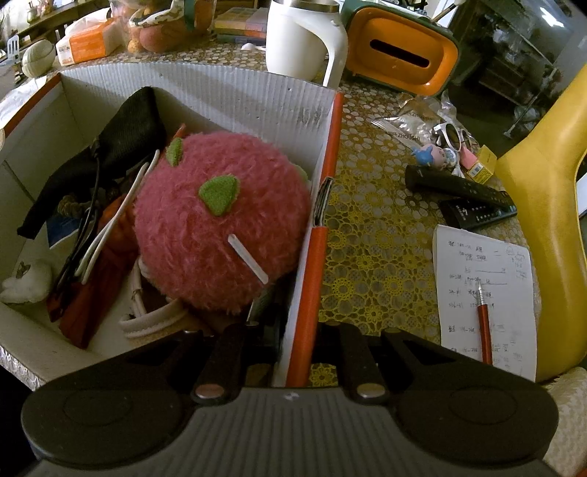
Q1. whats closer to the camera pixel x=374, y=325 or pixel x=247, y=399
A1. The closer one is pixel x=247, y=399.

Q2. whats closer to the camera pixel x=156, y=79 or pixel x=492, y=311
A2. The closer one is pixel x=156, y=79.

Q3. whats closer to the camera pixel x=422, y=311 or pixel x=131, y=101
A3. The closer one is pixel x=131, y=101.

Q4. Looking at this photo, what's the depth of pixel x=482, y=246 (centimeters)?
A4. It's roughly 26.3 centimeters from the lens.

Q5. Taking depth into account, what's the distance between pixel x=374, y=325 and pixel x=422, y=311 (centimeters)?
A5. About 5.3 centimeters, straight-line.

